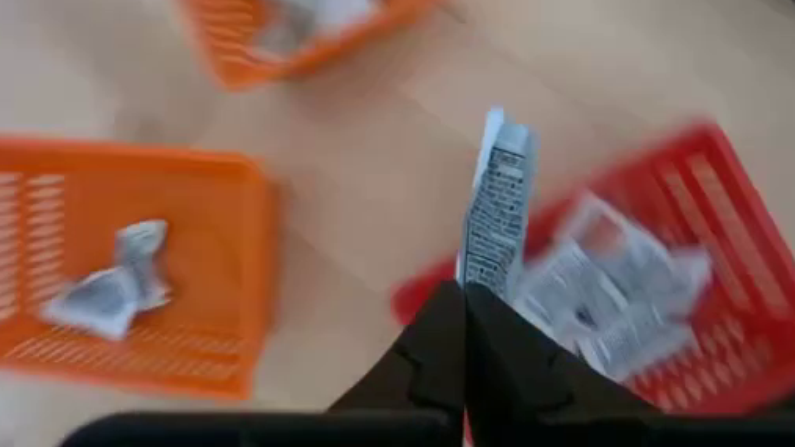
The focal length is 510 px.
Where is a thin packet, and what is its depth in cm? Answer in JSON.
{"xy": [490, 256], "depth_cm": 12.1}
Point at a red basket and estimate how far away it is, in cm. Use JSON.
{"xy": [765, 350], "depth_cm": 22.7}
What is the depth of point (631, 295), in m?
0.254
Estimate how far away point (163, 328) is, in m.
0.296
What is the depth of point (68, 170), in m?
0.279
